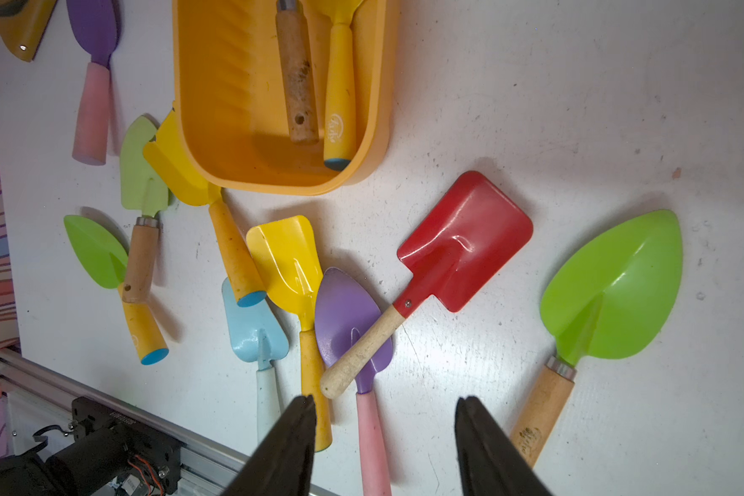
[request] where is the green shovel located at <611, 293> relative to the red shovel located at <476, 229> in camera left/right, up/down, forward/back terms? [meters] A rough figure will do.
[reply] right: 0.09, down: 0.04 and back: 0.02
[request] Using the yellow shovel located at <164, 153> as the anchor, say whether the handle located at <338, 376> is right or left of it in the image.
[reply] right
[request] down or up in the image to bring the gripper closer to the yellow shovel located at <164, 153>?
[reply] up
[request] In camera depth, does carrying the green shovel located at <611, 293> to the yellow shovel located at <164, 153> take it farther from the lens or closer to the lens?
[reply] farther
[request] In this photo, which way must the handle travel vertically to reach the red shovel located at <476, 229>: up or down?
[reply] up
